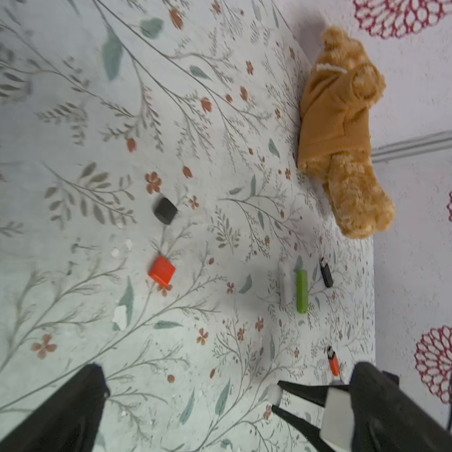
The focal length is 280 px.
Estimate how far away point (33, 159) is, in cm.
16.5
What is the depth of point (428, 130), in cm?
72.5
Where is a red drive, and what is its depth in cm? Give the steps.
Pixel: (330, 350)
Opposite edges: (329, 345), (337, 376)
Size in pixels = √((337 - 329)² + (376 - 345)²) = 32 px
Physical size ≈ 5.5 cm
Depth = focal length × physical size / size in pixels = 280 × 5.5 / 32 = 48.1 cm
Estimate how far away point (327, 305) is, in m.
0.495
